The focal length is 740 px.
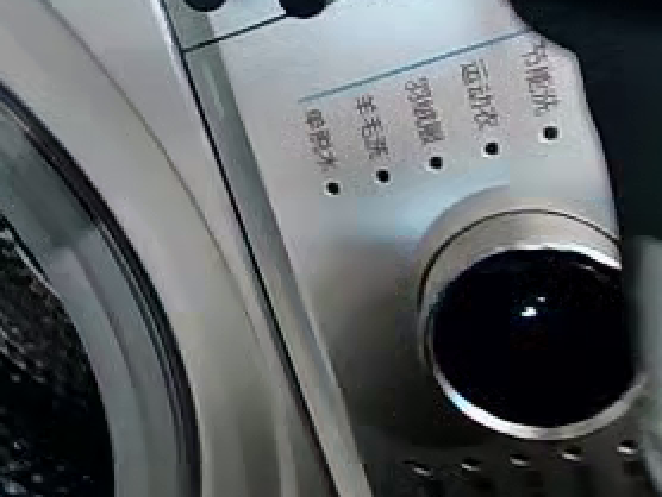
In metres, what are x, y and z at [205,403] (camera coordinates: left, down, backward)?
(0.044, 0.053, -0.262)

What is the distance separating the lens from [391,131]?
20.7 centimetres

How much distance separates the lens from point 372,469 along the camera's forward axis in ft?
0.831

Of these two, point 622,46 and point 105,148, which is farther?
point 105,148

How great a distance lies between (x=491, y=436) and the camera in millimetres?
237

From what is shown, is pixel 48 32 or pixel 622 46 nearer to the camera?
pixel 622 46

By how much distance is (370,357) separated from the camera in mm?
237

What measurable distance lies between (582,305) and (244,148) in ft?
0.333

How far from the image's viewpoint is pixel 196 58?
0.692 ft

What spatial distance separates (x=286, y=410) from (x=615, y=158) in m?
0.191

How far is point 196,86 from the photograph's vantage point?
8.44 inches

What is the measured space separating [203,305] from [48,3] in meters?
0.108

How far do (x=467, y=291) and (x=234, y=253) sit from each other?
74 millimetres

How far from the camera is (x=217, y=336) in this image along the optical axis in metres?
0.250

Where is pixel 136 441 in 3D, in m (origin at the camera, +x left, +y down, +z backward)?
(0.072, 0.070, -0.278)

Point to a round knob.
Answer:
[529,322]

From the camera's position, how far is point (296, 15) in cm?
16.4
